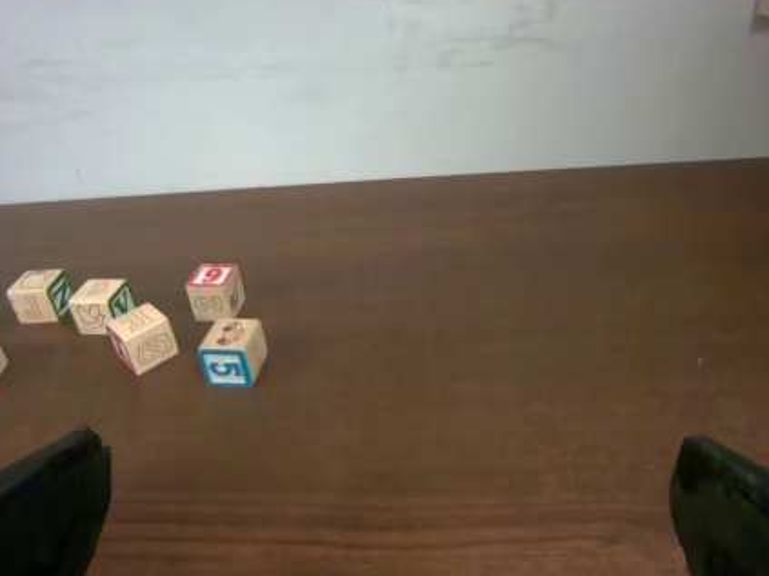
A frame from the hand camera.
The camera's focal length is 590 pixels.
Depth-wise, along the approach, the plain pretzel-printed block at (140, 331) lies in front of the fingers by 10 inches.
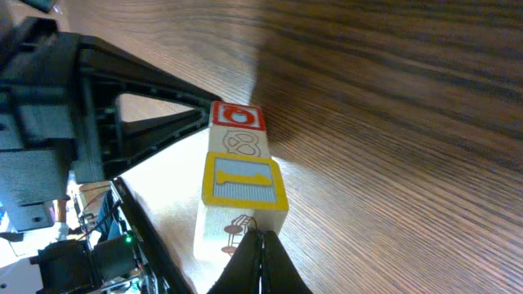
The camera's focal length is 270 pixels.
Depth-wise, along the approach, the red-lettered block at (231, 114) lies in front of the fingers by 3 inches.
